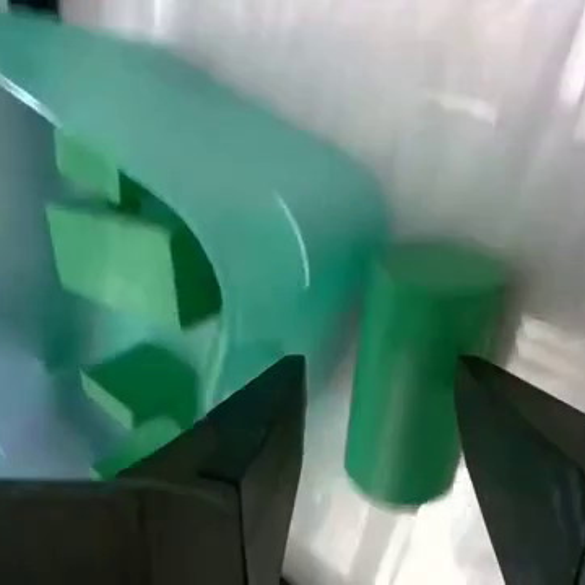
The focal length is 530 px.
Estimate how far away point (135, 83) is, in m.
0.126
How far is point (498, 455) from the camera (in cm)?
8.7
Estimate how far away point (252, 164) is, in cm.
11.5
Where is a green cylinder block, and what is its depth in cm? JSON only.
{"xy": [421, 374], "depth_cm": 11.2}
